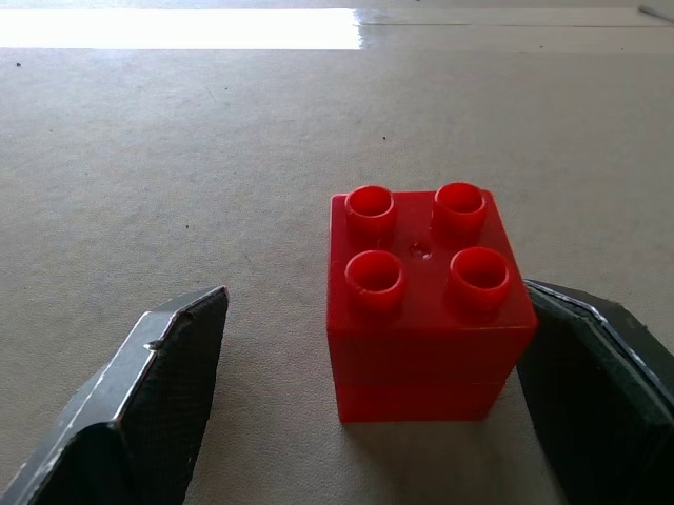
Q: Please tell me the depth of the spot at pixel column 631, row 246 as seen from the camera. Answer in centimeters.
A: 11.4 cm
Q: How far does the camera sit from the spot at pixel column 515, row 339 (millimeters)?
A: 65 mm
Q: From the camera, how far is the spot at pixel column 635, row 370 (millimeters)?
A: 60 mm
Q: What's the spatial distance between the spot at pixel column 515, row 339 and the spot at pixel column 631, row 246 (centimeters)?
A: 7.4 cm
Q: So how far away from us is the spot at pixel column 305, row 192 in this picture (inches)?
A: 5.3 in
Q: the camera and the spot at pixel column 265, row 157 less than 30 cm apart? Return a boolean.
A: true
